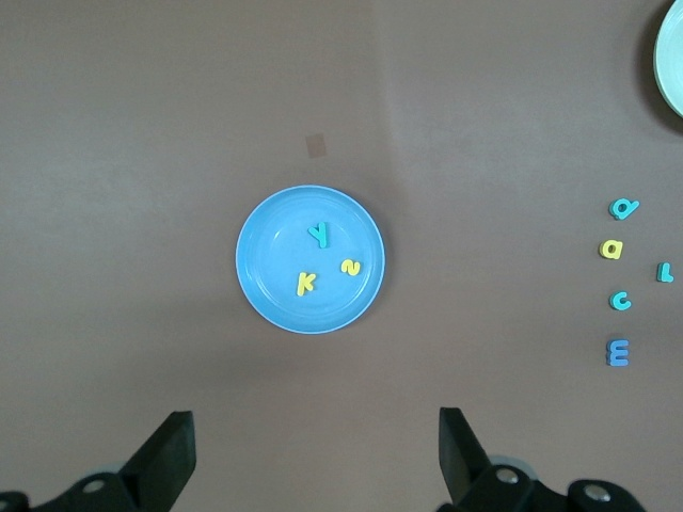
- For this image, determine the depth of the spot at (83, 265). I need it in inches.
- It's about 23.0 in away.
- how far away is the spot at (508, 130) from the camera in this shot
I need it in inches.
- About 21.3 in from the camera.
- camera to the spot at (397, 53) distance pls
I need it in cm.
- Approximately 53.5 cm.
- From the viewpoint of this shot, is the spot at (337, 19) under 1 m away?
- yes
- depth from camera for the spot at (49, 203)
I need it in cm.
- Its depth is about 57.7 cm.
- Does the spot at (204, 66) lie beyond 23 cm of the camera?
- yes
